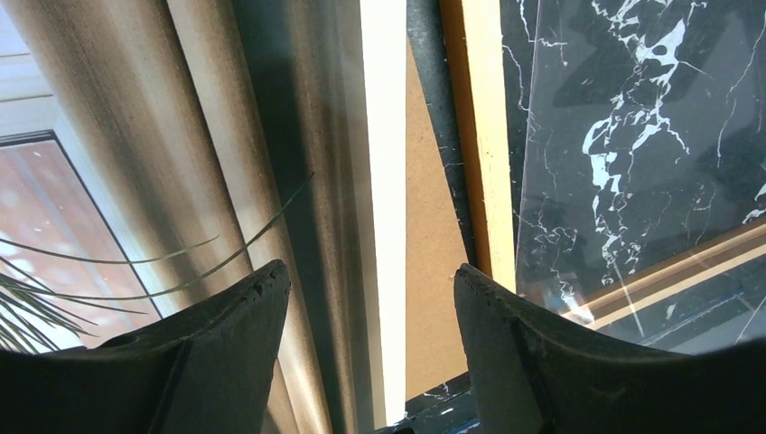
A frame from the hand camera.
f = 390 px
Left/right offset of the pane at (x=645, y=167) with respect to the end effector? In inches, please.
6.8 in right.
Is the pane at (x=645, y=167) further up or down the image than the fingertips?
Up.
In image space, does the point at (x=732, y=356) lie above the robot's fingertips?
No.
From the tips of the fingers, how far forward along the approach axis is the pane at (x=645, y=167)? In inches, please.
3.9 in.
